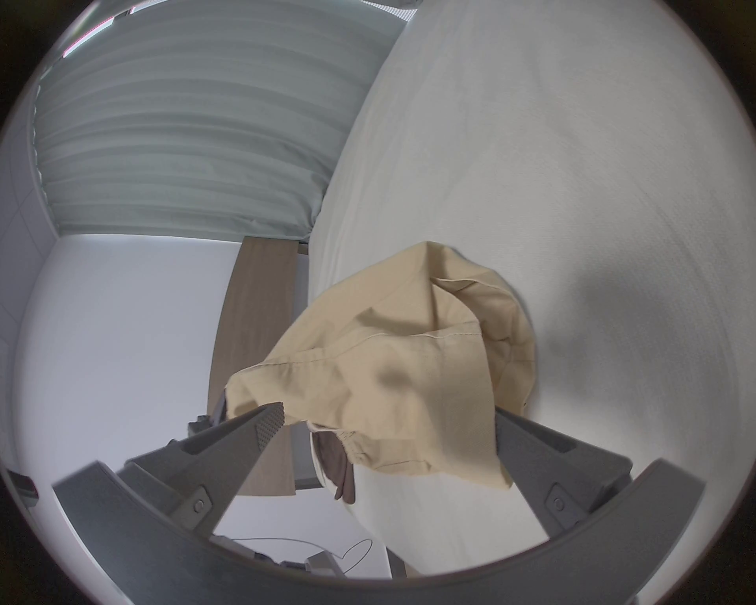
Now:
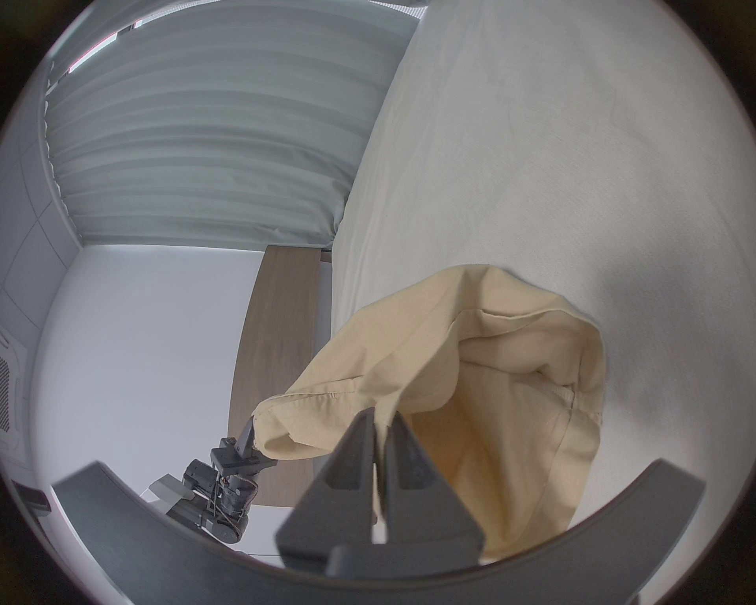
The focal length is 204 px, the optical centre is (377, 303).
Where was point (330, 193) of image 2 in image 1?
[309, 186]
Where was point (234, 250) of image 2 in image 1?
[211, 241]
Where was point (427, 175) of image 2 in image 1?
[397, 172]
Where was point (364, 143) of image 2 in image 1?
[344, 138]
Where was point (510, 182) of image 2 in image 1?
[460, 178]
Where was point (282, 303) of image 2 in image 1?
[259, 294]
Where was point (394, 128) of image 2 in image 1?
[372, 126]
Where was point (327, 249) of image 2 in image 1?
[304, 242]
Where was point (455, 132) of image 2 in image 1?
[423, 134]
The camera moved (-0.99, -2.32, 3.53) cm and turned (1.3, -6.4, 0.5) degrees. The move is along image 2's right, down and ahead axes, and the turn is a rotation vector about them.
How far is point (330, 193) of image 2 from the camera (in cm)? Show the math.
In image 1: (309, 186)
Lens distortion: too large to triangulate
Depth by eye ≈ 107.4 cm
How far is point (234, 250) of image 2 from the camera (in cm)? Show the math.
In image 1: (211, 241)
Lens distortion: too large to triangulate
Depth by eye ≈ 127.6 cm
